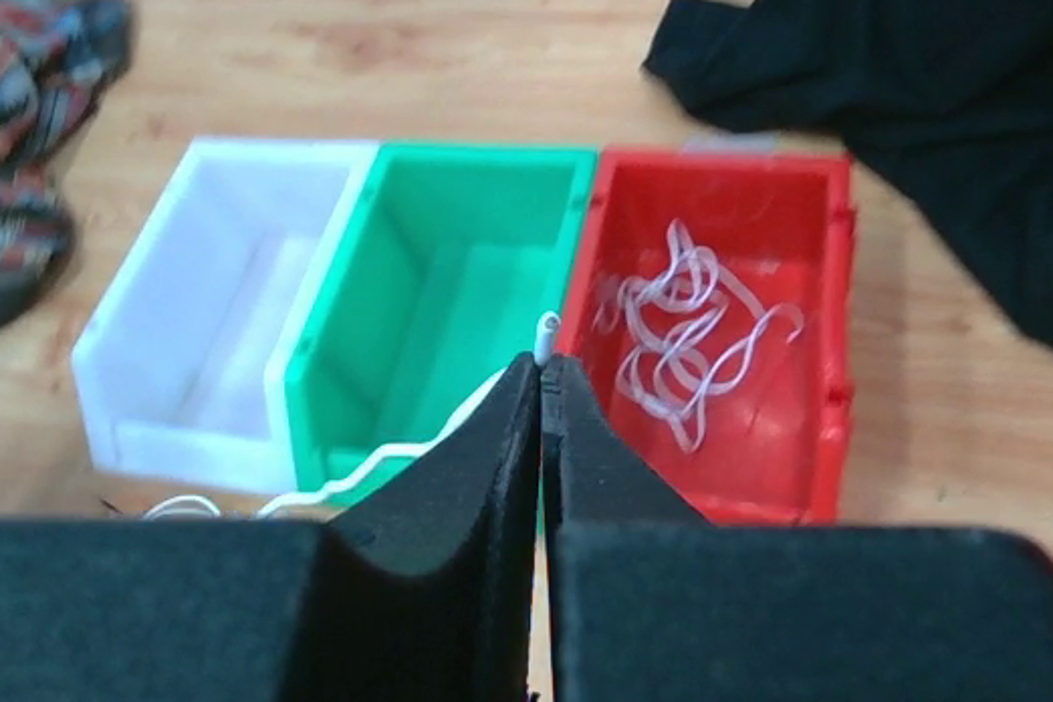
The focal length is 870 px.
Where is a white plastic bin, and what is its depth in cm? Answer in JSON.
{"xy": [184, 347], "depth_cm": 48.5}
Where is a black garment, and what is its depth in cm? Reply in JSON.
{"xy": [1003, 21], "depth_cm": 41.1}
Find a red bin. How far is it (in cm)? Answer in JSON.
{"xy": [759, 206], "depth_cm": 42.7}
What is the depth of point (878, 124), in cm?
46.9
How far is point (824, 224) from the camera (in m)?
0.40
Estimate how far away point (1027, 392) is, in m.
0.40
